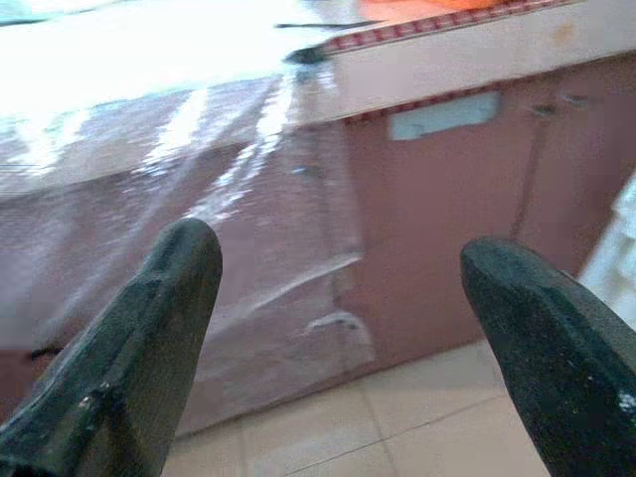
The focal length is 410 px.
quick q: the surface at (172,413) under 10 centimetres from the cam? Return a boolean. True
quick q: the surface at (26,94) under 70 centimetres from the cam? Return a boolean. True
quick q: the surface at (163,282) under 5 centimetres from the cam? Return a boolean. False
quick q: the surface at (553,352) under 10 centimetres from the cam? Return a boolean. True
quick q: the surface at (254,92) under 17 centimetres from the cam? Return a boolean. False
quick q: the surface at (521,158) under 100 centimetres from the cam? Return a boolean. True
Find the distance between the surface at (472,248) and the camera. Report lengths in centimeters. Roughly is fine. Leave out the unit. 10
What's the as-the-crow-flies distance from the surface at (472,248) to the surface at (521,158) (centimeters)? Roughly is fine. Leave out the unit. 57
